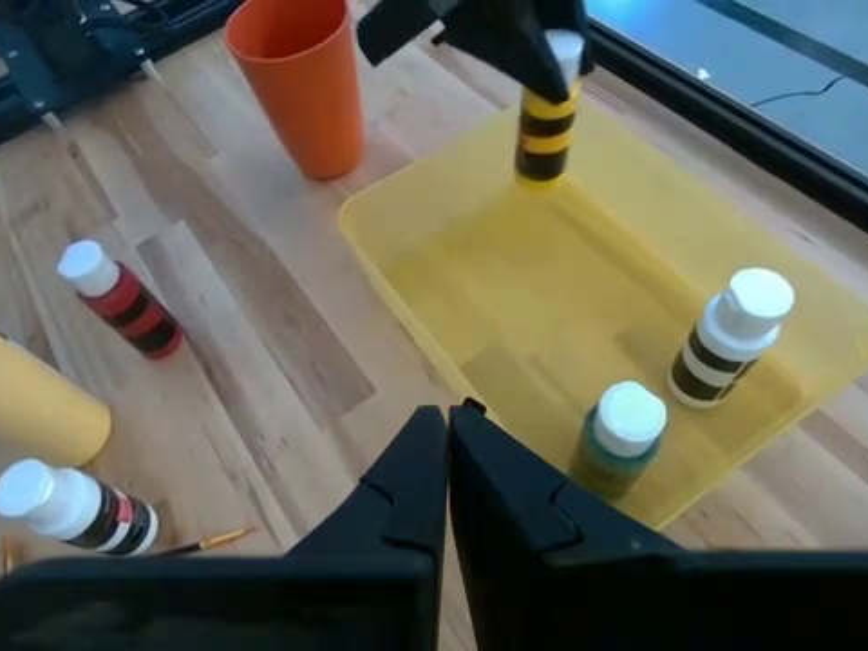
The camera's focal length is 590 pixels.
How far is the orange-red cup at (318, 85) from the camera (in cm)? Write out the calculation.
Actual size: about 7.0 cm
Opposite edges: (256, 93), (357, 81)
Size in pixels = sqrt((357 - 256)^2 + (93 - 81)^2) = 102 px
Depth = focal length * actual size / size in pixels = 590 * 7.0 / 102 = 40.5 cm
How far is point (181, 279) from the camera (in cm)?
44.8
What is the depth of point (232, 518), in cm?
34.9
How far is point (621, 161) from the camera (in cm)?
38.2
